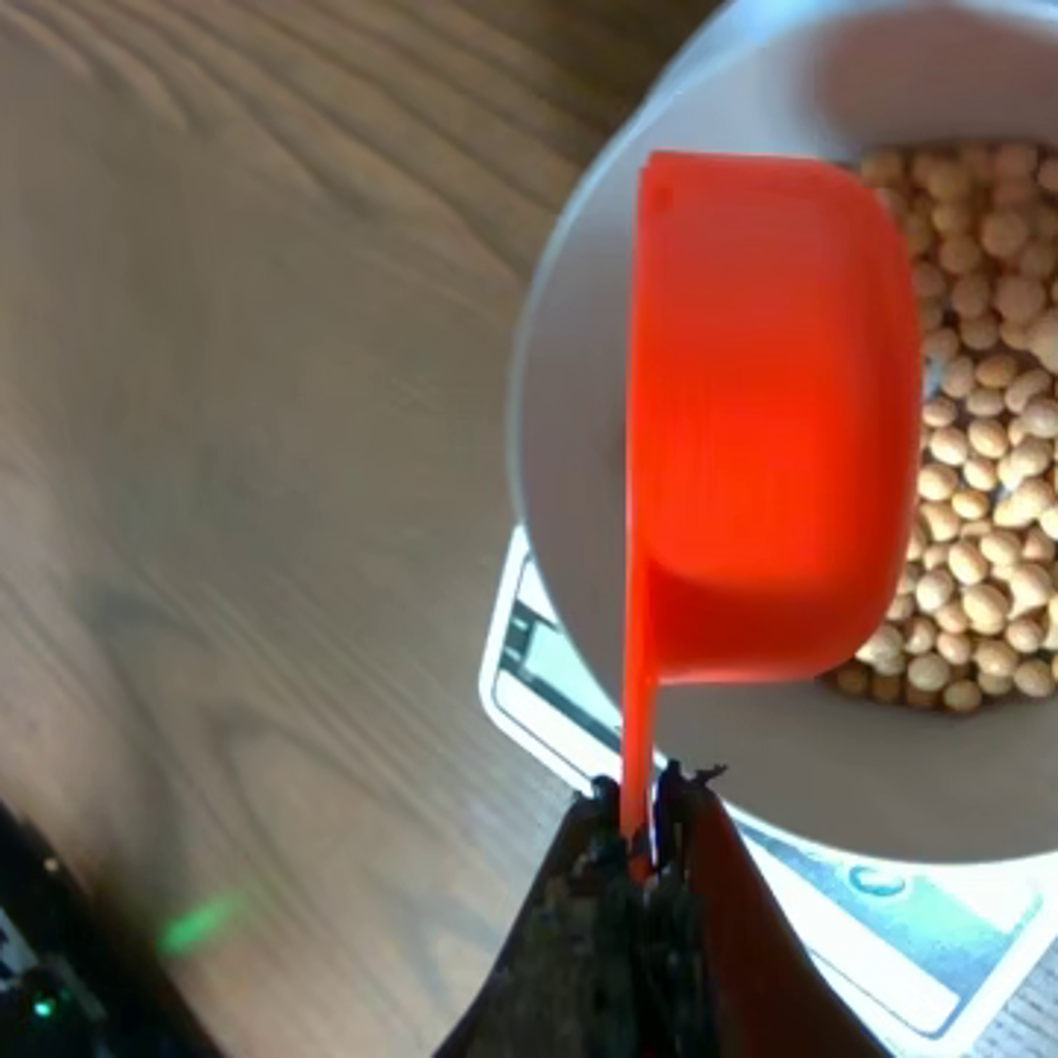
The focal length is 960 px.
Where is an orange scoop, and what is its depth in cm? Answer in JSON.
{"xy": [774, 401], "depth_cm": 9.1}
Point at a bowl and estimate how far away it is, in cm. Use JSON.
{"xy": [1021, 780], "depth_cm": 14.2}
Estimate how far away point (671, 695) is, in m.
0.167
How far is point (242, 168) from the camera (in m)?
0.317
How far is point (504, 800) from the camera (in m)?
0.299
